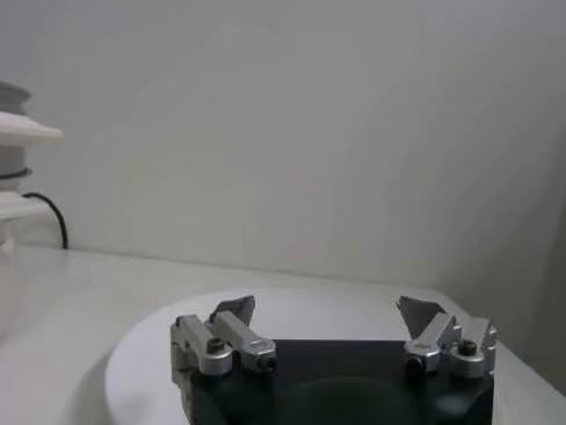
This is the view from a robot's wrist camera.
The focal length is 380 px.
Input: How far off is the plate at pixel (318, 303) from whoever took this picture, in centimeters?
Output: 45.8
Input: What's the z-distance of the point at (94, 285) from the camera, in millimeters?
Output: 506
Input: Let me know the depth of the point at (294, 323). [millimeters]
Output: 428
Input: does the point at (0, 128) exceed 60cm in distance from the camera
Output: no
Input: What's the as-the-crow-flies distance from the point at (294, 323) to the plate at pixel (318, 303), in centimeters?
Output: 4.5
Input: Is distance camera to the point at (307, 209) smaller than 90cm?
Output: yes
